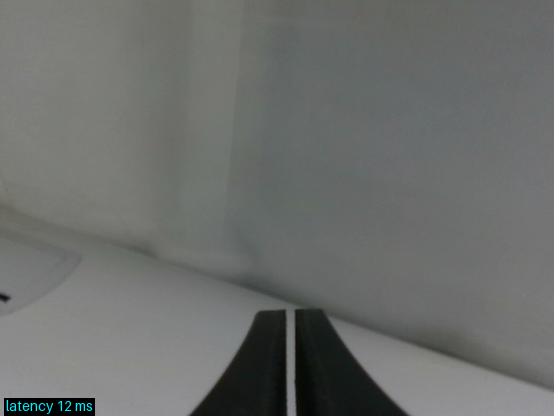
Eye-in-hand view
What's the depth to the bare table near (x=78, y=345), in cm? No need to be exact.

53 centimetres

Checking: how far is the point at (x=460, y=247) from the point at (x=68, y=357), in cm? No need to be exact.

41 centimetres

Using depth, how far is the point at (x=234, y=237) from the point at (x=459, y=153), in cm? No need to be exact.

27 centimetres

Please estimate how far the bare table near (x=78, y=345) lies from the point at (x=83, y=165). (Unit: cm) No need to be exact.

24 centimetres

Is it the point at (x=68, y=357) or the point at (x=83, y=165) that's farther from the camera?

The point at (x=83, y=165)

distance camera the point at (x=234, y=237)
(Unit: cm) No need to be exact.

63 centimetres

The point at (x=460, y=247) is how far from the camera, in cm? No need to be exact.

54 centimetres

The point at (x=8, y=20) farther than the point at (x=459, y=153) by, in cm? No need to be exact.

11 centimetres

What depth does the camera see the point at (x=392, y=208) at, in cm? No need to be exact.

54 centimetres

